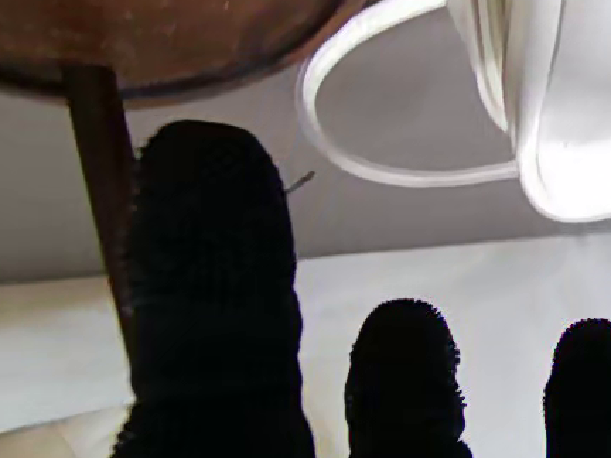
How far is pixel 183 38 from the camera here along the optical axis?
0.268m

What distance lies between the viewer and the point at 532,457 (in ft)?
1.755

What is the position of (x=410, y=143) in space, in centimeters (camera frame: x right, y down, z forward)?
(5.4, -4.3, 39.4)

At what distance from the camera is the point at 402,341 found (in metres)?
0.127

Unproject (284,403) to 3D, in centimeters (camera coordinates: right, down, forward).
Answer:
(-0.2, 2.0, 9.0)

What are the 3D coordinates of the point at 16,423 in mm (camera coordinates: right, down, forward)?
(-127, 91, 403)

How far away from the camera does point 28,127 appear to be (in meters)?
0.303

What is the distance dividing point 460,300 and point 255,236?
511 mm

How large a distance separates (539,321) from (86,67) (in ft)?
1.449

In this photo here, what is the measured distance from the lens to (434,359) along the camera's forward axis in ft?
0.409

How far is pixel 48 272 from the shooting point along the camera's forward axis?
0.436 meters

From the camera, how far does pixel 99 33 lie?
0.842 ft

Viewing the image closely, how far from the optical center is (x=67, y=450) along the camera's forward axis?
1.340 feet

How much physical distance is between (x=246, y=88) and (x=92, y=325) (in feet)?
0.629

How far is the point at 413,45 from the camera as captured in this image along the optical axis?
0.304 meters
